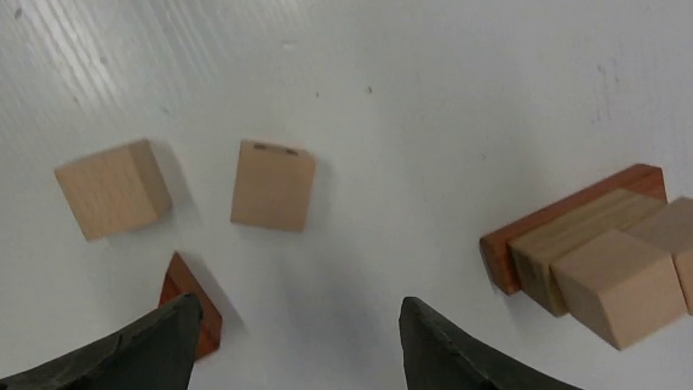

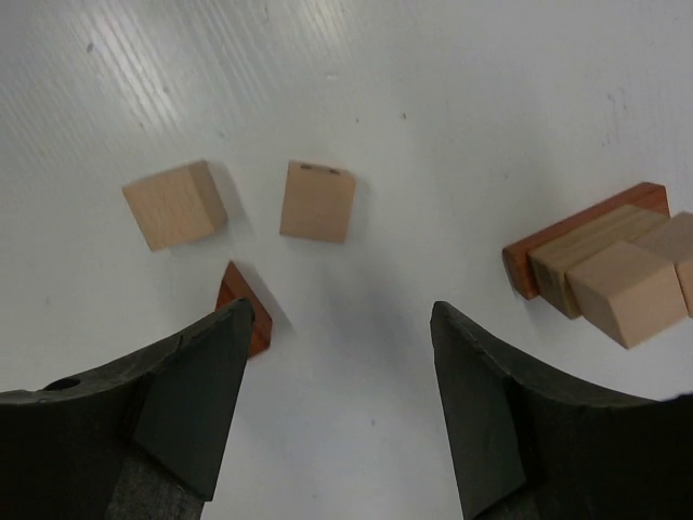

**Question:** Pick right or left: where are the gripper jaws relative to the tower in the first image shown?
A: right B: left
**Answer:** B

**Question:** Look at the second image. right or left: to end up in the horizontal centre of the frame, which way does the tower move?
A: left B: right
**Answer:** A

